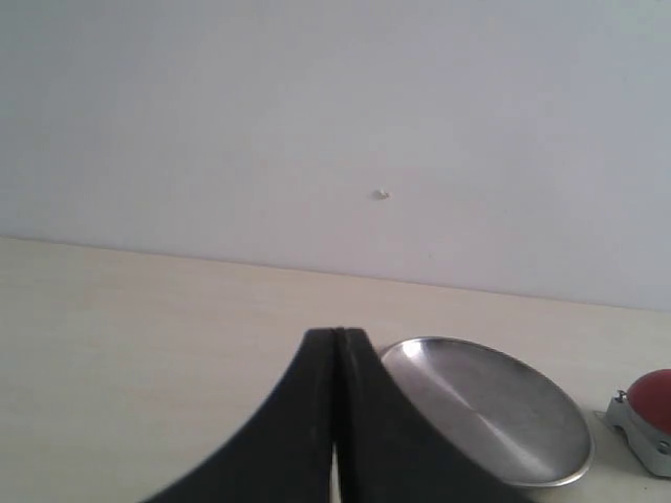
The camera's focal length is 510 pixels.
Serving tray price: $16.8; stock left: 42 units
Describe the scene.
A shiny silver oval dish sits on a pale wooden table in front of a plain light wall. A red, rounded object on a grey base is partly visible at the right edge, and dark gripper fingers reach in from the bottom.
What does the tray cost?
$16.8
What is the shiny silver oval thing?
A metal plate or tray
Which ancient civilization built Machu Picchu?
The Inca
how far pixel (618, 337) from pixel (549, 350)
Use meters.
0.127 m.
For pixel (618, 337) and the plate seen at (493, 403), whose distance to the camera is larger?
Pixel (618, 337).
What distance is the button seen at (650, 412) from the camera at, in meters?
0.460 m.
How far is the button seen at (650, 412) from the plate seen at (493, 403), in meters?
0.132 m.
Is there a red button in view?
Yes, a red button is partly in view at the right edge.
